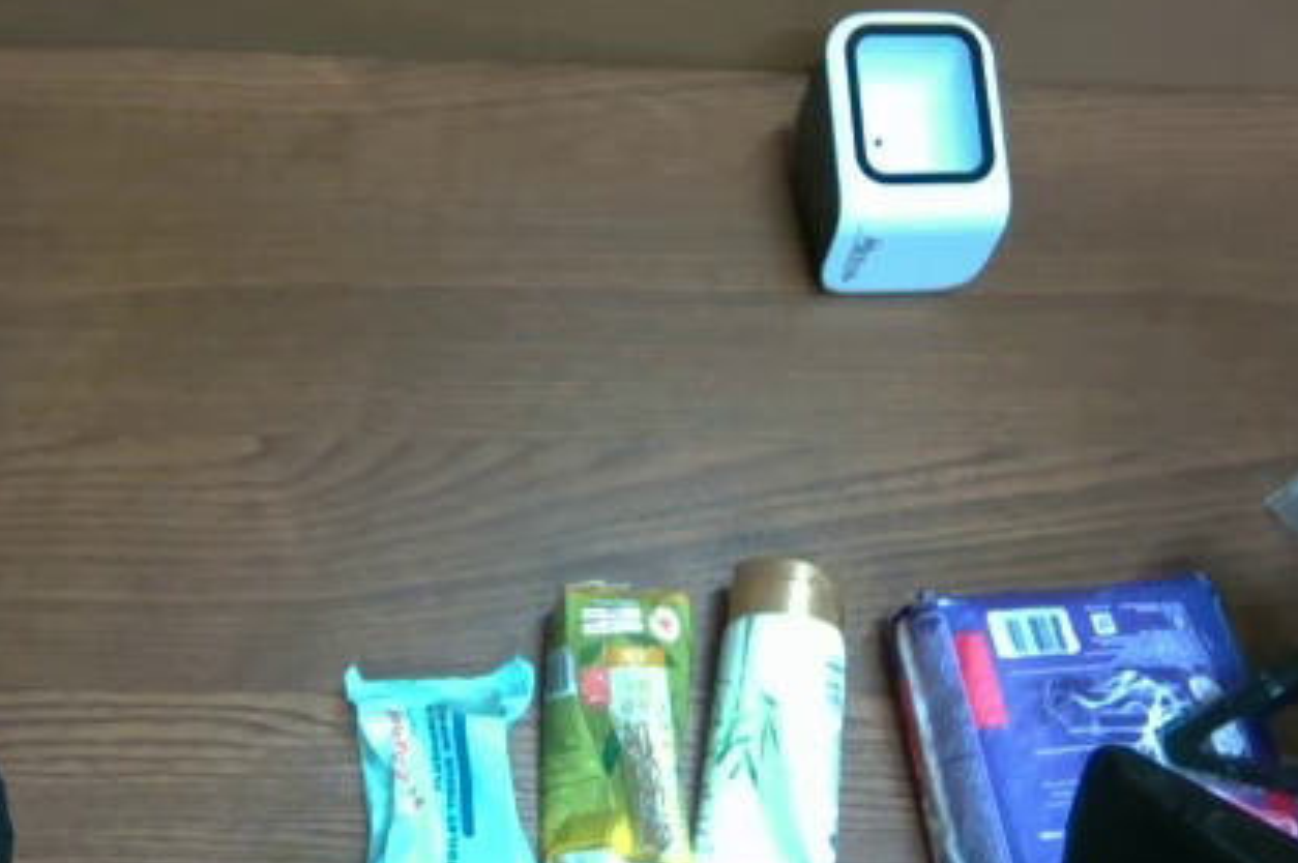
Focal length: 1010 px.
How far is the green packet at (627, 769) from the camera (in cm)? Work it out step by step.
Actual size ≈ 5.3 cm
Edges: (543, 770), (677, 769)
Size in pixels = sqrt((677 - 543)^2 + (770 - 769)^2) = 134 px
Distance from the camera = focal length * actual size / size in pixels = 1010 * 5.3 / 134 = 39.9 cm
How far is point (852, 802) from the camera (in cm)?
42.2
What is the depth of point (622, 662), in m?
0.393
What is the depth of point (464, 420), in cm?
48.8
